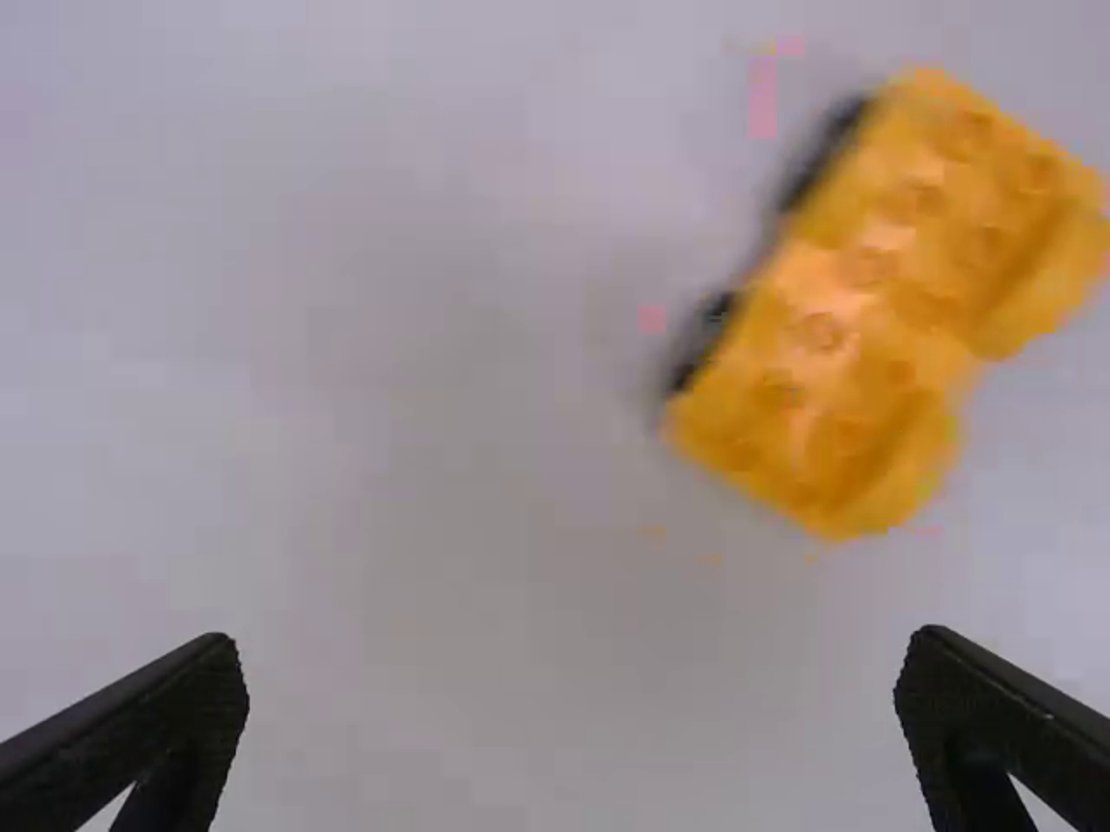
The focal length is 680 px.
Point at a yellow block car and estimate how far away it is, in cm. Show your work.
Pixel: (868, 311)
Opposite edges: (764, 503), (1013, 122)
Size in the image = sqrt((1013 - 764)^2 + (503 - 122)^2) = 455 px
Actual size: about 9.6 cm
Depth = focal length * actual size / size in the image = 680 * 9.6 / 455 = 14.3 cm
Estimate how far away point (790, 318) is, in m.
0.148
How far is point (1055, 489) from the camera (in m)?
0.173
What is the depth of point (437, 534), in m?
0.188
